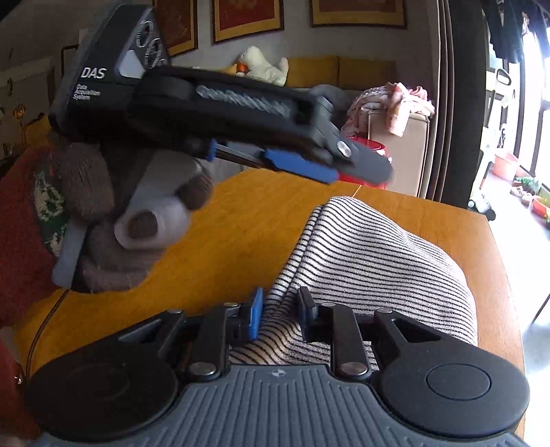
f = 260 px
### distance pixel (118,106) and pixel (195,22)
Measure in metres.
2.668 metres

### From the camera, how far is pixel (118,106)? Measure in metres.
0.089 metres

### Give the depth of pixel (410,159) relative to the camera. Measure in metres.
0.862 metres

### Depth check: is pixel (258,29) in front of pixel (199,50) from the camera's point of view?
yes

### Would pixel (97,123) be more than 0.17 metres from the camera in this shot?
no

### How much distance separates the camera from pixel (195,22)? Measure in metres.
1.745 metres

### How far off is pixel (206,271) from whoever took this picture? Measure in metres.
0.286 metres

